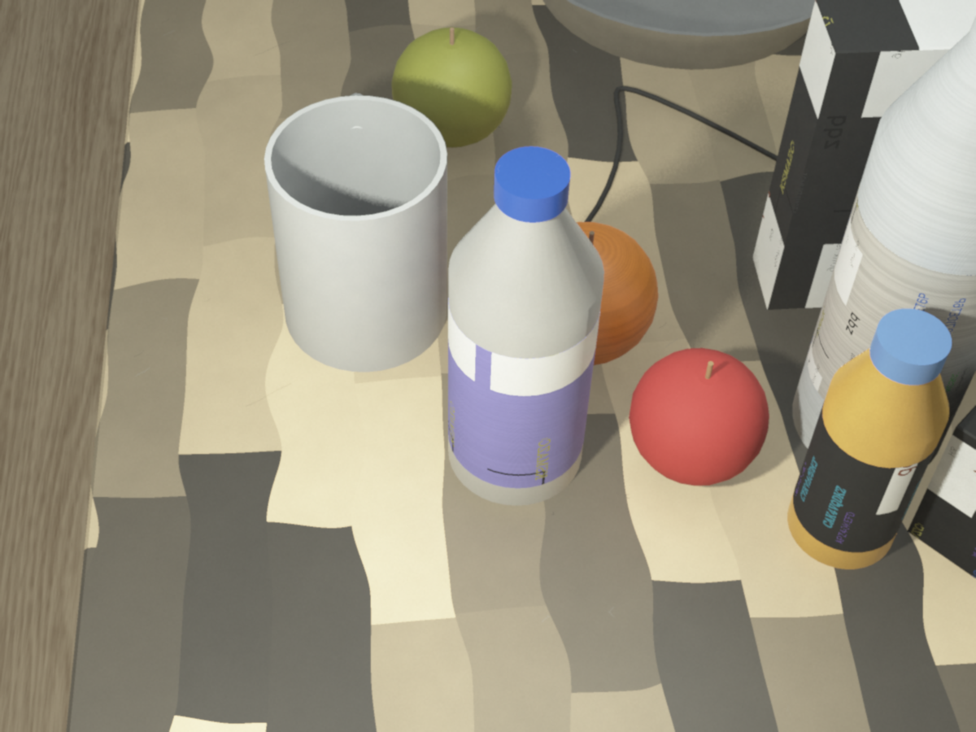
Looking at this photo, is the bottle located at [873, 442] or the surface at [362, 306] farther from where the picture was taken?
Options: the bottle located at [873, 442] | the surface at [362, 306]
the surface at [362, 306]

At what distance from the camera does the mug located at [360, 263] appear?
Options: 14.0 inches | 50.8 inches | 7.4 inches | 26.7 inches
26.7 inches

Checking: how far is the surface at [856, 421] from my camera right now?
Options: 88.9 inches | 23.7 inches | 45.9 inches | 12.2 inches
23.7 inches

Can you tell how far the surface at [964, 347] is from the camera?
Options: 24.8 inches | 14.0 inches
24.8 inches

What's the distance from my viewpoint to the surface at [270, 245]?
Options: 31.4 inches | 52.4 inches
31.4 inches

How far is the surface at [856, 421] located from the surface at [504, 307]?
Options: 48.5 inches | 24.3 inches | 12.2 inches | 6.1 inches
6.1 inches

